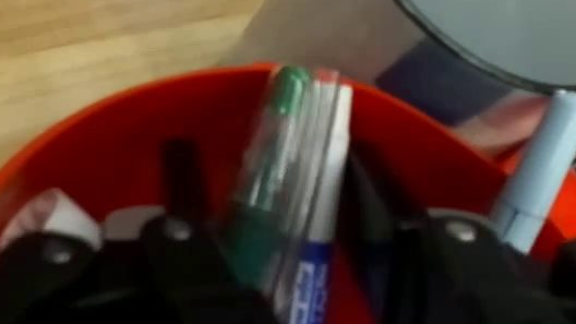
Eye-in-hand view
Camera distance of the light blue marker at <546, 162>? No need to be exact. Say it as you would aloud.
sixteen centimetres
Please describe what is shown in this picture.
A dark gripper reaches into a red container holding several markers, with a cylindrical object beside it on a light wooden surface.
The green marker at <272, 162>: more than 30 centimetres from the lens or not? Reply YES or NO.
NO
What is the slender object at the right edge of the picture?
A light blue marker or pen
